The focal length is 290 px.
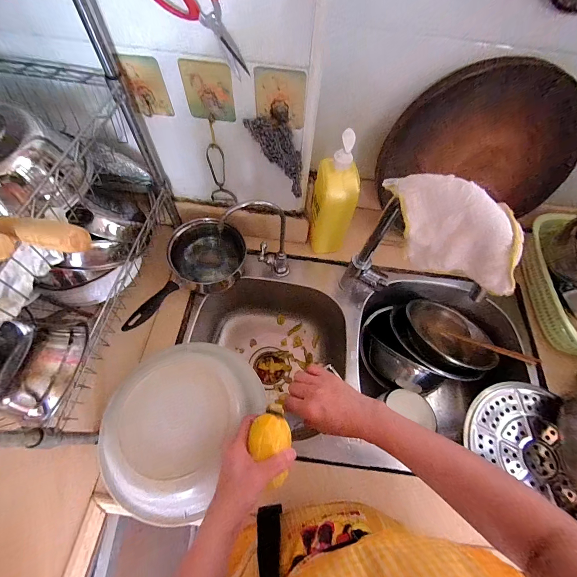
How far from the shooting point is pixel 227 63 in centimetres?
40.2

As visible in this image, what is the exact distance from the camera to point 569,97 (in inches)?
18.78

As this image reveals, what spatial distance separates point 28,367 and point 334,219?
55.4 centimetres

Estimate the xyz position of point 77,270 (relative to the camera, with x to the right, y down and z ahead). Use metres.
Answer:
(-0.385, -0.033, 0.529)

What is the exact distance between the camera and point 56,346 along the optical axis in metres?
0.41

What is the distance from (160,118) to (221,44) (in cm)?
17.3

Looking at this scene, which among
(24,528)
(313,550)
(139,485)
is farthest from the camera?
(24,528)

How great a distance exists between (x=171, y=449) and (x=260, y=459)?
0.16m

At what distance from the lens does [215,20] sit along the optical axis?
362 millimetres

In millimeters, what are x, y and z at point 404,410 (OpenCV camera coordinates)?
(274, 287, 685)

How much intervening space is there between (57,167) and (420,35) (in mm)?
605

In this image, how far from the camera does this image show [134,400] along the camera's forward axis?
0.45 metres

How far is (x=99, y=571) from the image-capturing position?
459 mm

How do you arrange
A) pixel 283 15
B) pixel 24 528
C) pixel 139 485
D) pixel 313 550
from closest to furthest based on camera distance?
1. pixel 313 550
2. pixel 283 15
3. pixel 139 485
4. pixel 24 528

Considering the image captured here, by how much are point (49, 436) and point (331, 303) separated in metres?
0.55

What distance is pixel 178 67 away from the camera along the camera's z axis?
0.42 meters

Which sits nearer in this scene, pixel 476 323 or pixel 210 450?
pixel 210 450

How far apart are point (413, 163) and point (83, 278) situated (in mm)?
689

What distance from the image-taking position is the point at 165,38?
388mm

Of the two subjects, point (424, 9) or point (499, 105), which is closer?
point (424, 9)

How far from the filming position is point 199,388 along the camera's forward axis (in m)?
0.47

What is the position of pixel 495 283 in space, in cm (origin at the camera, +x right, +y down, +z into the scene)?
(26.2, -0.6, 36.7)
